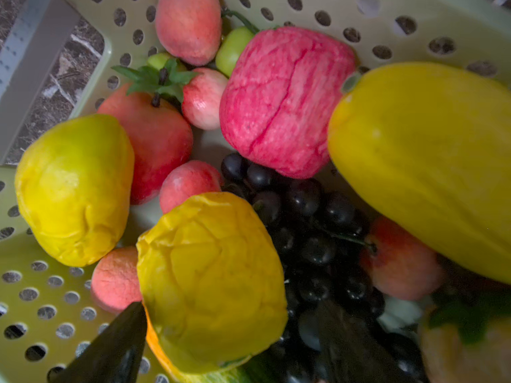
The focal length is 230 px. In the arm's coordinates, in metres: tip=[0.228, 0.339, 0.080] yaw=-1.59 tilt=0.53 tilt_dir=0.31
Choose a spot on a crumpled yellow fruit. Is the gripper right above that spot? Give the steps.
Crumpled yellow fruit: pixel (211, 280)
Going straight down, the gripper lands at: (229, 312)
Gap right in the picture ≈ -0.003 m
Gap up in the picture ≈ 0.018 m
Picture right, in the arm's axes = (cos(yaw), sin(yaw)) = (cos(-1.59), sin(-1.59)) = (-0.019, -1.000)
Picture up, in the arm's axes = (-sin(yaw), cos(yaw)) = (1.000, -0.019)
Move = gap right * picture right + gap up * picture up = -0.003 * (-0.019, -1.000) + 0.018 * (1.000, -0.019) = (0.018, 0.003) m
Target = tip + move = (0.228, 0.339) + (0.018, 0.003) = (0.246, 0.342) m
Distance to move = sqrt(0.018^2 + 0.003^2) = 0.018 m
Lined up (within 0.02 m)? 0.018 < 0.02, so yes
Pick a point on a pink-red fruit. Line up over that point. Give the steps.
Pink-red fruit: pixel (283, 99)
Going straight down, the gripper lands at: (229, 312)
Gap right in the picture ≈ 0.023 m
Gap up in the picture ≈ 0.083 m
Picture right, in the arm's axes = (cos(yaw), sin(yaw)) = (cos(-1.59), sin(-1.59)) = (-0.019, -1.000)
Picture up, in the arm's axes = (-sin(yaw), cos(yaw)) = (1.000, -0.019)
Move = gap right * picture right + gap up * picture up = 0.023 * (-0.019, -1.000) + 0.083 * (1.000, -0.019) = (0.083, -0.025) m
Target = tip + move = (0.228, 0.339) + (0.083, -0.025) = (0.311, 0.314) m
Distance to move = sqrt(0.083^2 + (-0.025)^2) = 0.087 m
Lined up already (within 0.02 m)? 0.087 >= 0.02, so no
